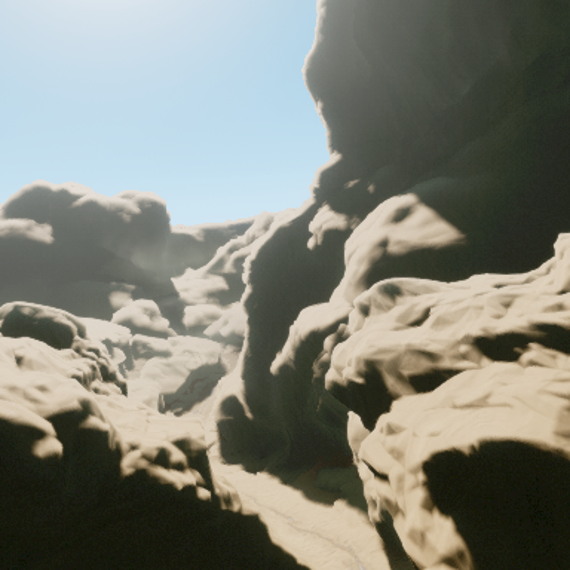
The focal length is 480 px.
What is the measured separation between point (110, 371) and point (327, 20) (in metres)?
37.0

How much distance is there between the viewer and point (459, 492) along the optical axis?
12.5m

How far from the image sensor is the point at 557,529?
38.7 ft

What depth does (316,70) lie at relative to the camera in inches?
1710

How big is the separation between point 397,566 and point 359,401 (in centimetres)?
821

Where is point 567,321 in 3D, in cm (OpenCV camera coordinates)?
(772, 91, 1436)

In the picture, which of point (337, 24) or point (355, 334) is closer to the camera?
point (355, 334)

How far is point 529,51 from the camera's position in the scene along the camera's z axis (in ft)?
113

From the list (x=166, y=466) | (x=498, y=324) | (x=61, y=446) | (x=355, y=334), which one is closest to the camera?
(x=61, y=446)

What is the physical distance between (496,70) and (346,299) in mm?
21104

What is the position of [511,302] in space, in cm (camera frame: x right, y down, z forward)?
(723, 45, 1656)

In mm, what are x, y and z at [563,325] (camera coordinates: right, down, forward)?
(7588, 1036, 14338)

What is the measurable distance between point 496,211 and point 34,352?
79.7ft

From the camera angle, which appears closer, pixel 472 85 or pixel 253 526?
pixel 253 526

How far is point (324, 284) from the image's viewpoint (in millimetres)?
39619

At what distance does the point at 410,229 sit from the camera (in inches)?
1154

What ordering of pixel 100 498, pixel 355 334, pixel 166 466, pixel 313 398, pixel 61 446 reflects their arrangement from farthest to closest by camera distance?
1. pixel 313 398
2. pixel 355 334
3. pixel 166 466
4. pixel 100 498
5. pixel 61 446

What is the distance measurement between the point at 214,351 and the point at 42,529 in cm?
5721

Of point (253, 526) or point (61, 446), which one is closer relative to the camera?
point (61, 446)

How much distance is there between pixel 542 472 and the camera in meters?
11.9

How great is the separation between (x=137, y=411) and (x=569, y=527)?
1226 centimetres

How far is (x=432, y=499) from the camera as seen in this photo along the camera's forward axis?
12.7m

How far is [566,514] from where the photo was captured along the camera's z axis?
1165cm
